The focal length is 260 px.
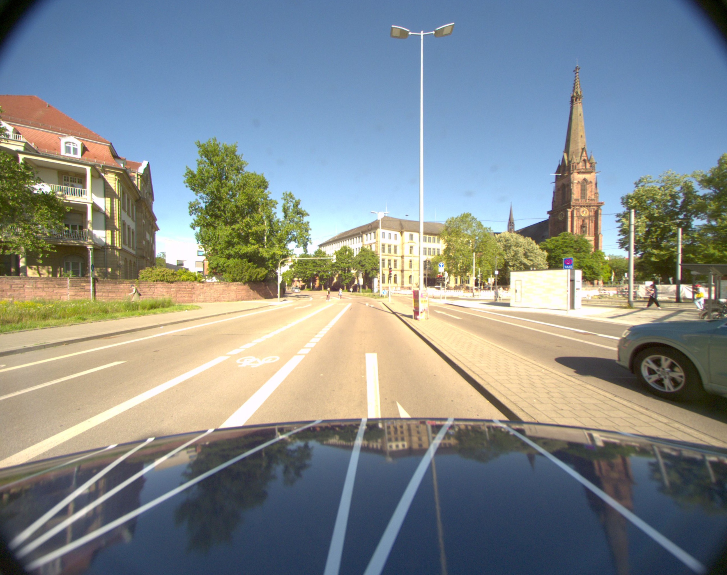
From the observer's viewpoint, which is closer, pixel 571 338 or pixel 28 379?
pixel 28 379

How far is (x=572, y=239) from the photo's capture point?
255 ft

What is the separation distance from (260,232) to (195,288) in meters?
10.1

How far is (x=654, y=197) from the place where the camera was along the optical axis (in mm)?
40917

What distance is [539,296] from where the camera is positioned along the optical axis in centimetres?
1847

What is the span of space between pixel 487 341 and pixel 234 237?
3218cm

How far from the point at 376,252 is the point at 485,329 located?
203 ft

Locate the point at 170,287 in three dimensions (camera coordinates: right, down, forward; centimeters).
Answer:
(-1824, -25, 2400)

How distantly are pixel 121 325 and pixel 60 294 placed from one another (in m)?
13.9

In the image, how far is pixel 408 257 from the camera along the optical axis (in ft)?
262

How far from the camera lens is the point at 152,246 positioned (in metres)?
50.8

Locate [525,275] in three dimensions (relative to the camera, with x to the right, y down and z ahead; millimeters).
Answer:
(12057, -1083, 19203)

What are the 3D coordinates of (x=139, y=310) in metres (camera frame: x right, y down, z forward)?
(-13.81, 1.22, 15.63)

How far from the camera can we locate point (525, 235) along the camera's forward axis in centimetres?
6613

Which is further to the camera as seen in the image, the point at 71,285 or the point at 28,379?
the point at 71,285

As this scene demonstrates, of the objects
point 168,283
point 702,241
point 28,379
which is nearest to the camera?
point 28,379

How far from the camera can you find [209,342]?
8.51 metres

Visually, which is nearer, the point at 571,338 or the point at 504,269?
the point at 571,338

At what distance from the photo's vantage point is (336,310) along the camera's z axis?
1889 cm

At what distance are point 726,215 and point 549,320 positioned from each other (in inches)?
1709

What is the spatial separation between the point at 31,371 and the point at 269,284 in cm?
3164

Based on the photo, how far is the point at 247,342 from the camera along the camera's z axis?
8419 millimetres

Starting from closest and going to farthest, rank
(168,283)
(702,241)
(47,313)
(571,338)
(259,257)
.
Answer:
1. (571,338)
2. (47,313)
3. (168,283)
4. (259,257)
5. (702,241)
